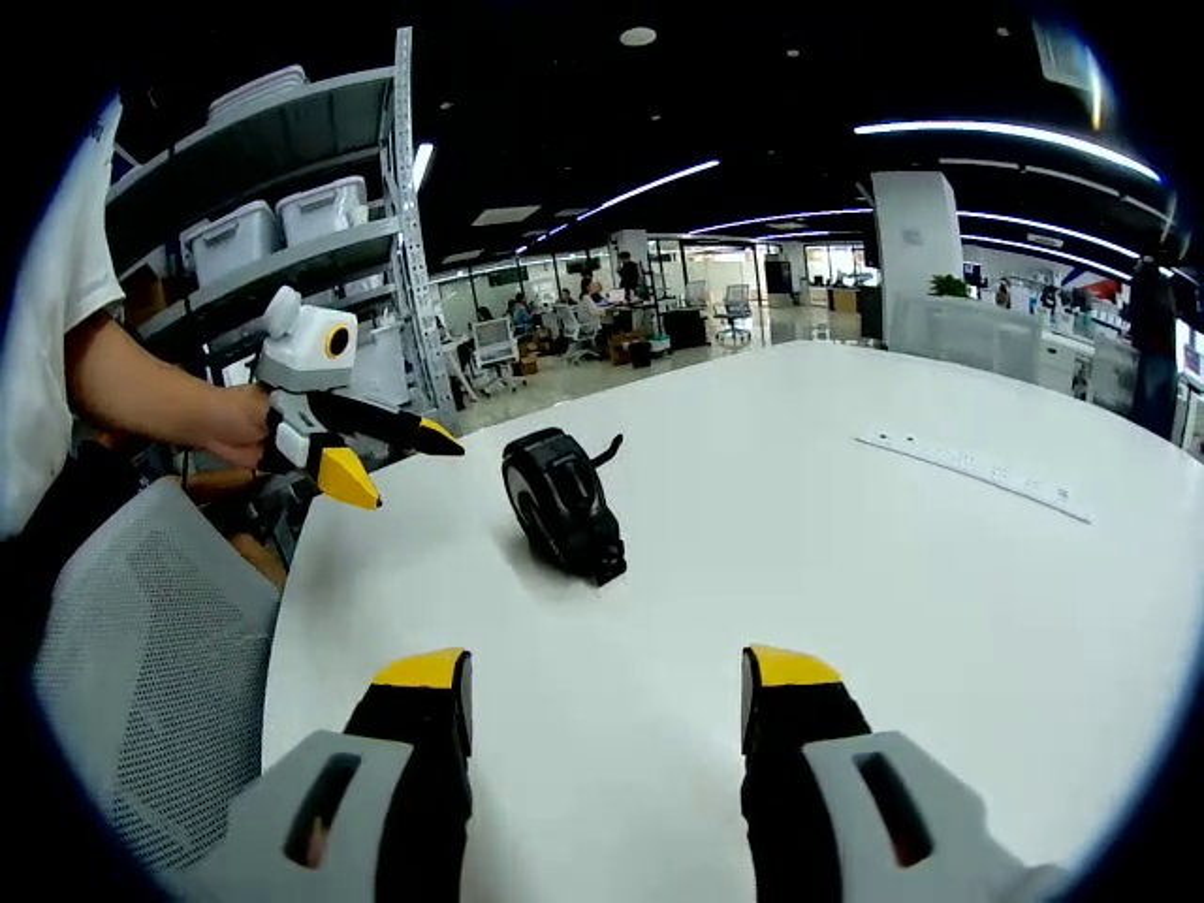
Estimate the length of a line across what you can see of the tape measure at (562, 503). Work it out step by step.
True size ≈ 9.4 cm
Edges: (560, 429), (565, 572)
Apparent size = √((565 − 560)² + (572 − 429)²) = 143 px
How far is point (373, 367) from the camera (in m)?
1.00
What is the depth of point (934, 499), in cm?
24.7
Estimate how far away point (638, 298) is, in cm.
506.8
